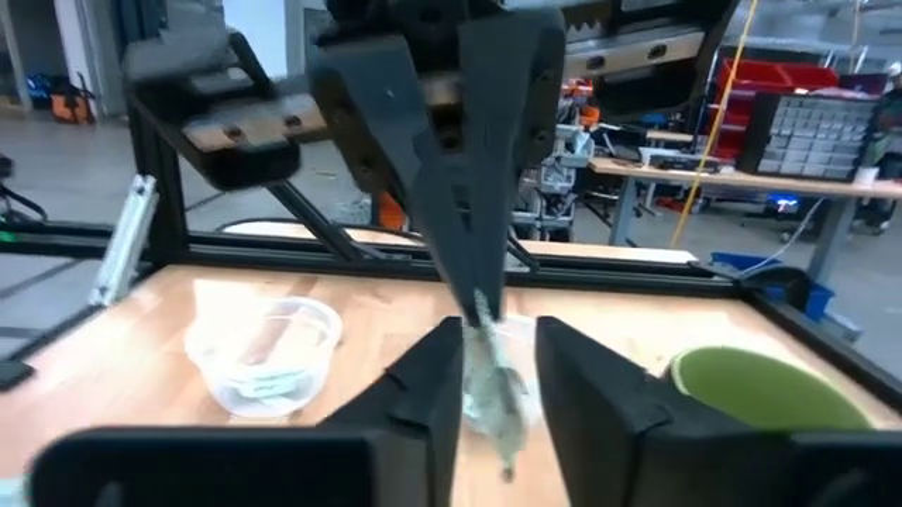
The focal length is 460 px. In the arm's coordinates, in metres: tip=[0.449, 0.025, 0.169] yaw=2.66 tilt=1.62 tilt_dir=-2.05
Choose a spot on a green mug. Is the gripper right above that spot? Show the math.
Green mug: pixel (756, 387)
Going straight down, the gripper lands at: (496, 344)
Error right in the picture ≈ 0.159 m
Error up in the picture ≈ 0.112 m, ignoring height (the point only appears below the landing spot because of the viewpoint)
Picture right, in the arm's axes = (cos(yaw), sin(yaw)) = (cos(2.66), sin(2.66)) = (-0.886, 0.463)
Picture up, in the arm's axes = (-sin(yaw), cos(yaw)) = (-0.463, -0.886)
Move = error right × picture right + error up × picture up = 0.159 × (-0.886, 0.463) + 0.112 × (-0.463, -0.886) = (-0.193, -0.026) m
Goal = tip + move = (0.449, 0.025) + (-0.193, -0.026) = (0.256, -0.001) m
Length of the move = √((-0.193)² + (-0.026)²) = 0.195 m
Lined up (within 0.02 m)? 0.195 ≥ 0.02, so no
